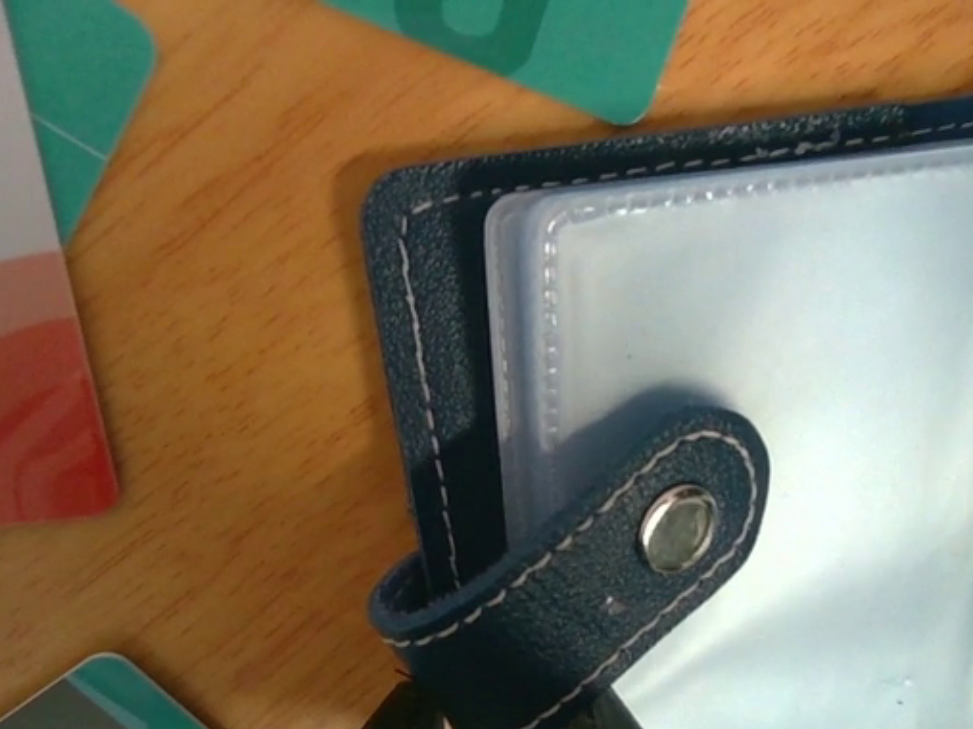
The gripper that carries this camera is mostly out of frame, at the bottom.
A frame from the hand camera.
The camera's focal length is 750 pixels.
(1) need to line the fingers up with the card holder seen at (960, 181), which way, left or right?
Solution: right
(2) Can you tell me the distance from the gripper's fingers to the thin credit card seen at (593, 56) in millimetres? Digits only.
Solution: 77
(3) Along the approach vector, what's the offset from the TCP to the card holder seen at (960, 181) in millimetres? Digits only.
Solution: 10
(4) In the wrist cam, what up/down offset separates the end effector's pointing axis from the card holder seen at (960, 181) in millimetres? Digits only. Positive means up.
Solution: +64
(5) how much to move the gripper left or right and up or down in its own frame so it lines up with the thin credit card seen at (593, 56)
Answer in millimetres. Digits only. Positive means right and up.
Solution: [+9, +75]
